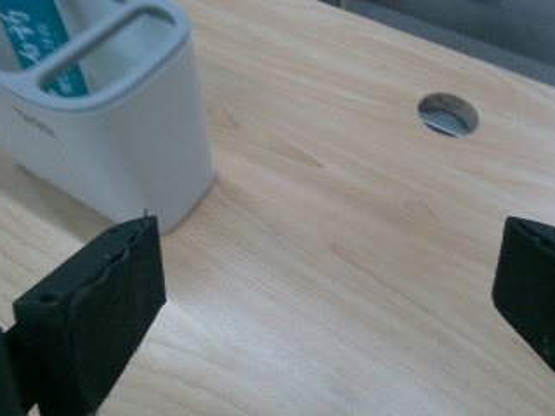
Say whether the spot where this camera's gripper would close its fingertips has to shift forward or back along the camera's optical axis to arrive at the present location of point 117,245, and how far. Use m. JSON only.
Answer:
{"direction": "back", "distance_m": 0.034}

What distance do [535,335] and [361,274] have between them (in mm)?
148

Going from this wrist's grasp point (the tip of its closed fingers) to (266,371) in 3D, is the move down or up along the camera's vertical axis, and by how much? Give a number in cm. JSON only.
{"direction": "down", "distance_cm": 7.9}

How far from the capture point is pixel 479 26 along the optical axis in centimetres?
135.3

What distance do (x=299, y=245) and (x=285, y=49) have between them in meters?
0.200

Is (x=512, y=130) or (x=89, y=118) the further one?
(x=512, y=130)

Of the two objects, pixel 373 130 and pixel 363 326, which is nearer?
pixel 363 326

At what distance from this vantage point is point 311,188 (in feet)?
0.849

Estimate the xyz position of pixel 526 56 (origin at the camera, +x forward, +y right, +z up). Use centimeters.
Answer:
(126.6, 87.0, 53.1)

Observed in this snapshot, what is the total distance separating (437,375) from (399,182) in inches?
4.95

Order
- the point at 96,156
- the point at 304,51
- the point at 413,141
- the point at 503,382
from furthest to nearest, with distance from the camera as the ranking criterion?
the point at 304,51, the point at 413,141, the point at 503,382, the point at 96,156

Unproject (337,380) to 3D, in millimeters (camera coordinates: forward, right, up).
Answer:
(194, 31, -90)

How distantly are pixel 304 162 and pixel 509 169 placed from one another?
0.499ft

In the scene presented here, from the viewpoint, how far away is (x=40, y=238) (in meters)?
0.238

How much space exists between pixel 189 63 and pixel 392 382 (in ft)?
0.612

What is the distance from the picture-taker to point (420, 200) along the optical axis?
25.4 cm

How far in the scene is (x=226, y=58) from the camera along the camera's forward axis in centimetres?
33.4

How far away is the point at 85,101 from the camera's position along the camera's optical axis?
147mm

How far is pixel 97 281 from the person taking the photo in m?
0.067

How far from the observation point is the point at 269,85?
1.035 ft

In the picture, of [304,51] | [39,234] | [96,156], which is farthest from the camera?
[304,51]

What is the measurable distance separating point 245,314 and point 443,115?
0.224 meters

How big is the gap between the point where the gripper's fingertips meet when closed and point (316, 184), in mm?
151

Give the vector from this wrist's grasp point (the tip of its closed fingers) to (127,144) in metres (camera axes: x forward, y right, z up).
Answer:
(0.057, -0.080, 0.034)

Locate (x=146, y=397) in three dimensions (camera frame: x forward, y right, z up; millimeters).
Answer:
(190, -65, -95)

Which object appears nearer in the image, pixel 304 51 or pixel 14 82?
pixel 14 82

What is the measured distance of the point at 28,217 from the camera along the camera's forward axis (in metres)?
0.246
